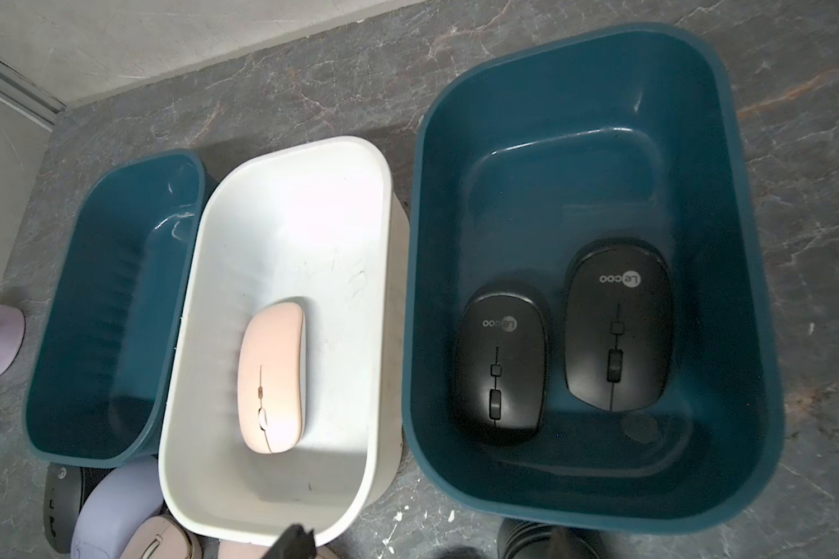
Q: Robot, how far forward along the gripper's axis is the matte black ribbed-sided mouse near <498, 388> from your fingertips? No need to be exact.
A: The matte black ribbed-sided mouse near <498, 388>: 12 cm.
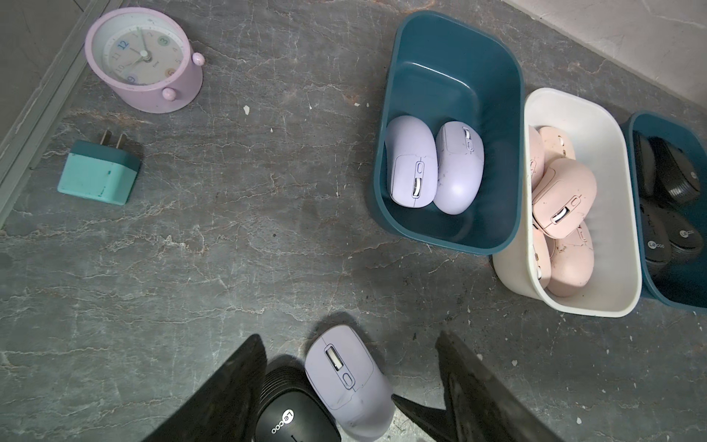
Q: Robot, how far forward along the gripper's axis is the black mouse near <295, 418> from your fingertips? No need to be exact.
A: The black mouse near <295, 418>: 5 cm.
